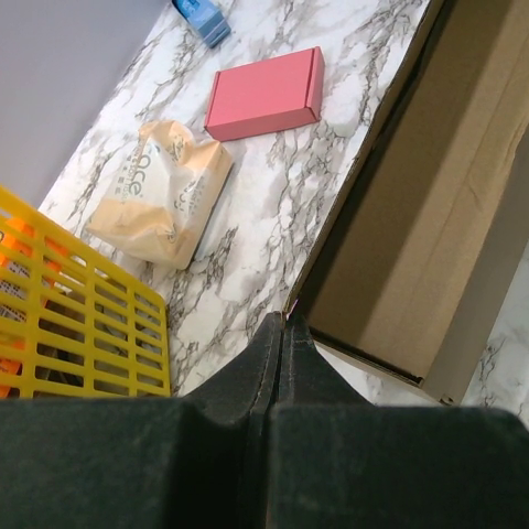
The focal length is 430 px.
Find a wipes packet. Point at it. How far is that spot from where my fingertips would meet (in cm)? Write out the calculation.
Where the fingertips would meet: pixel (286, 324), depth ≈ 14.9 cm
Wipes packet: pixel (153, 212), depth ≈ 40.9 cm
Ahead = object depth - fingertip depth = 40.9 - 14.9 = 26.0 cm
Right of the fingertips ≈ -13.7 cm
Down from the fingertips ≈ -7.3 cm
Distance = √(ahead² + right² + down²) = √(26.0² + (-13.7)² + (-7.3)²) = 30.3 cm
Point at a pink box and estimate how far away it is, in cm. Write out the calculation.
Pixel: (273, 94)
Opposite edges: (208, 110), (322, 83)
Span in the image = √((322 - 208)² + (110 - 83)²) = 117 px
Actual span ≈ 13.2 cm
Distance = focal length × actual span / span in the image = 430 × 13.2 / 117 = 48.5 cm
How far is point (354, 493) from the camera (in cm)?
2.9
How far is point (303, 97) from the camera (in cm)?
43.6
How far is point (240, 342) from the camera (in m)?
0.397
